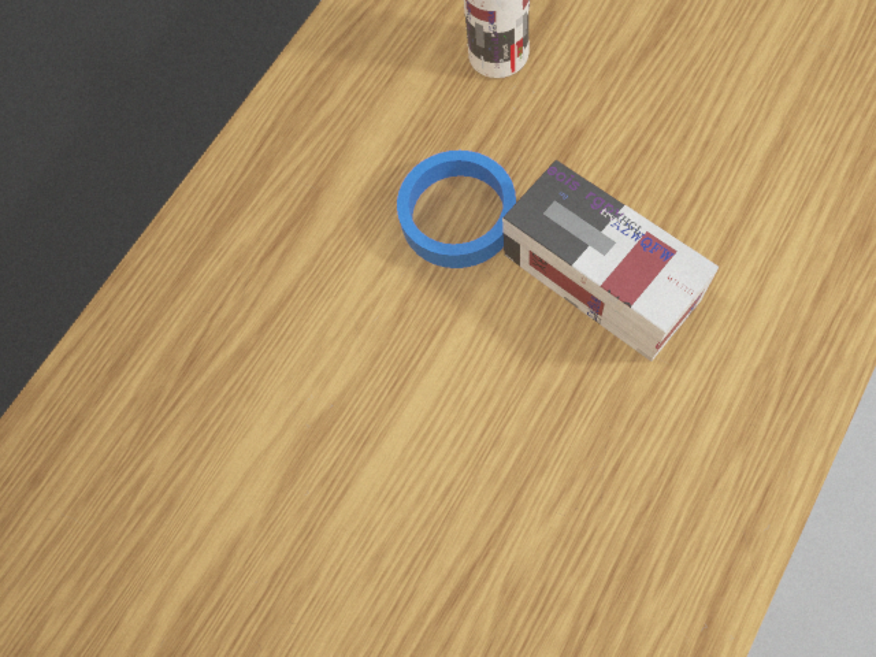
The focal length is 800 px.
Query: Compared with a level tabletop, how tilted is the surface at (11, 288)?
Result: 90°.
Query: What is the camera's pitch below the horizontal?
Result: 68°.
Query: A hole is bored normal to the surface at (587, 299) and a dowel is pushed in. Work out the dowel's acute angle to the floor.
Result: 0°.
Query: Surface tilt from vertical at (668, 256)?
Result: 90°.
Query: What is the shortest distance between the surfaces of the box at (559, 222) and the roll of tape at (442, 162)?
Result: 0.5 cm.
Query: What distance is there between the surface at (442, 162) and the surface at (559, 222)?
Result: 12.6 cm.
